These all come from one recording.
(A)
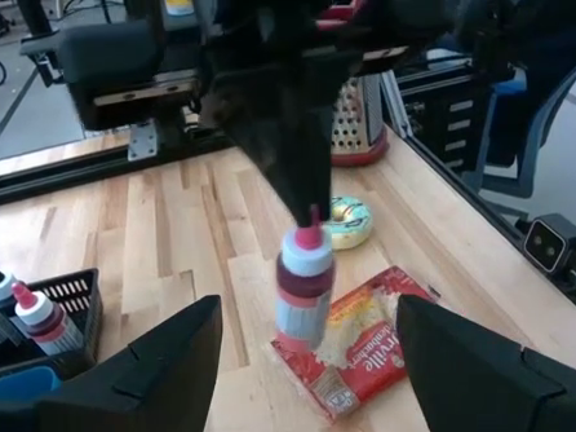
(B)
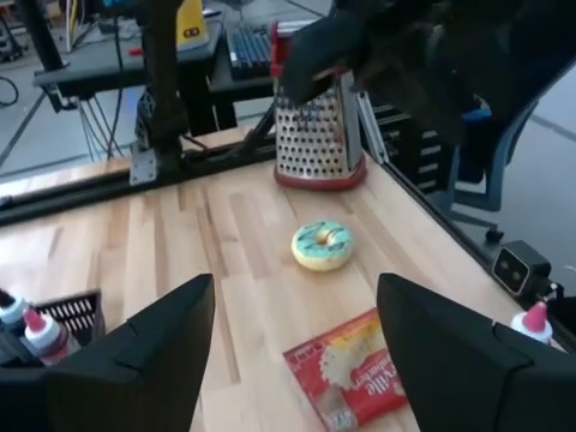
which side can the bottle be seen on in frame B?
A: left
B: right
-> A
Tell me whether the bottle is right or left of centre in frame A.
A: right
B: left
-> B
